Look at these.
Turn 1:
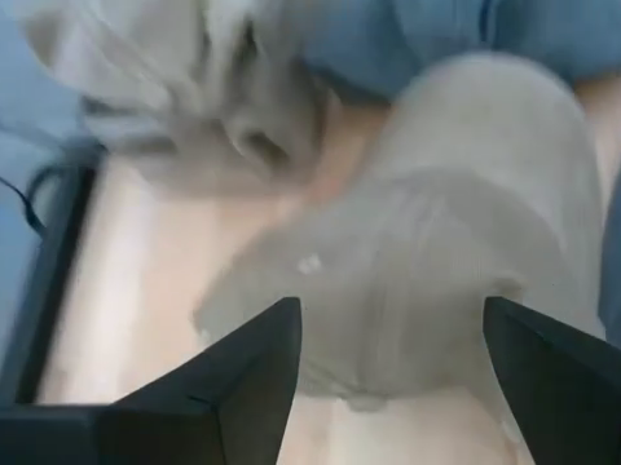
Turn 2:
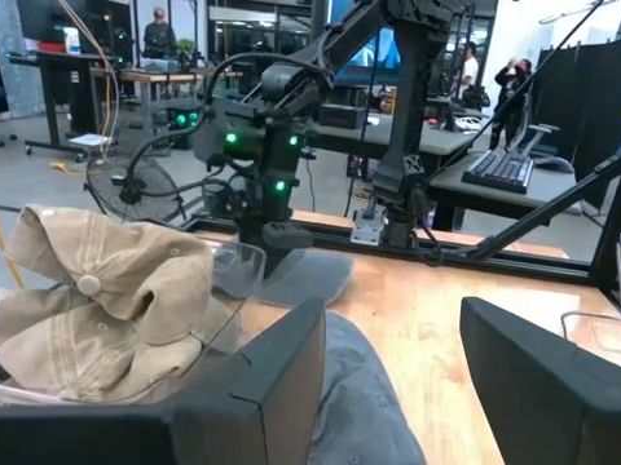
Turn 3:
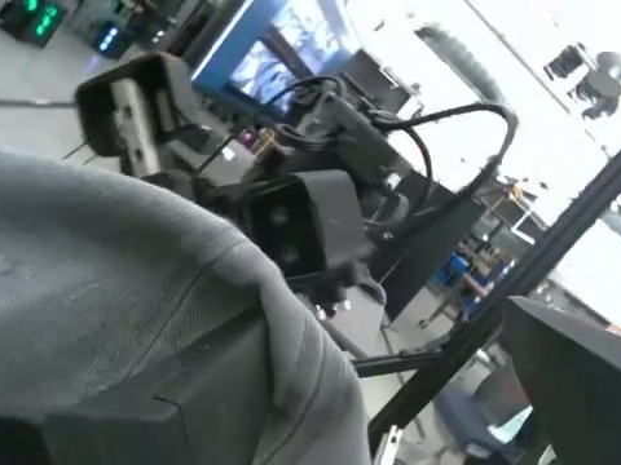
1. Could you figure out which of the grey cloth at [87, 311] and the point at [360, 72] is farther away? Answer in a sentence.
That would be the point at [360, 72].
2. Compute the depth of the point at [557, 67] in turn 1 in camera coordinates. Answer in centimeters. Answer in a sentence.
It's 21.3 centimeters away.
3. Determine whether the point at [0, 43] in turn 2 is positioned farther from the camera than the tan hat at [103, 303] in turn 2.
yes
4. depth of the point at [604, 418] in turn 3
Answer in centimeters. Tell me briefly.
Roughly 6.5 centimeters.
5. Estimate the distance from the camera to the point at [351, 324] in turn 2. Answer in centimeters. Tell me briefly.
Roughly 45.3 centimeters.
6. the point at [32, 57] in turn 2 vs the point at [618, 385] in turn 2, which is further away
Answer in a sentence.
The point at [32, 57] in turn 2 is farther.
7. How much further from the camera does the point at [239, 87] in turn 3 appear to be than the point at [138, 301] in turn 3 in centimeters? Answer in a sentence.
It's 93.3 centimeters farther away.
